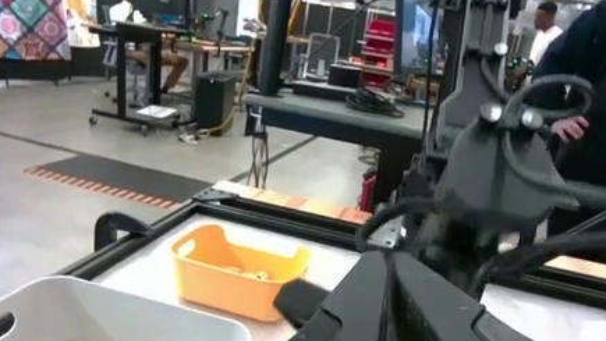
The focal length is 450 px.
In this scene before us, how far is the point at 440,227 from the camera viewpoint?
0.982ft

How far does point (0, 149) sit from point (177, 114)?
4.715ft

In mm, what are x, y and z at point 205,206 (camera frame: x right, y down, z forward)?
(-157, 60, 754)

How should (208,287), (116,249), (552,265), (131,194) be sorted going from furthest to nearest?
(131,194), (552,265), (116,249), (208,287)

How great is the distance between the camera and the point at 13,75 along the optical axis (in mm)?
5423

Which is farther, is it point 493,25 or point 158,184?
point 158,184

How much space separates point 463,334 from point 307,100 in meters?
1.088

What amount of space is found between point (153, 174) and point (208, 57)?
2256 millimetres

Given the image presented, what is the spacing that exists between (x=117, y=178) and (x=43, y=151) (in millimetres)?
780

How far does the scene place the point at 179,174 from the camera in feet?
11.145

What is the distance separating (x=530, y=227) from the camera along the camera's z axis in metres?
0.241

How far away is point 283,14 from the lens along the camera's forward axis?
3.538ft

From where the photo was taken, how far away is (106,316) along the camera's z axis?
397 mm

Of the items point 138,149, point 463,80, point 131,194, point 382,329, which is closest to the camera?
point 382,329

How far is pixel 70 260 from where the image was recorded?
2148mm

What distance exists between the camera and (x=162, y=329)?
38.3 centimetres

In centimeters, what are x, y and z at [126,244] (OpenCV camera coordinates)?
(-22.9, 9.7, 60.9)

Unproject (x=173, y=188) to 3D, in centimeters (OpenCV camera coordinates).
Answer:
(-85.7, 12.5, 311.6)

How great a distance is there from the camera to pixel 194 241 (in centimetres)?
56.3

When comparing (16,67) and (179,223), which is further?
(16,67)

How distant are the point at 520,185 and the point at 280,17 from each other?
928mm

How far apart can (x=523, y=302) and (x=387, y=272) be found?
59.8 cm

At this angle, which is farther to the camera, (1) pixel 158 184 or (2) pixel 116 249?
(1) pixel 158 184
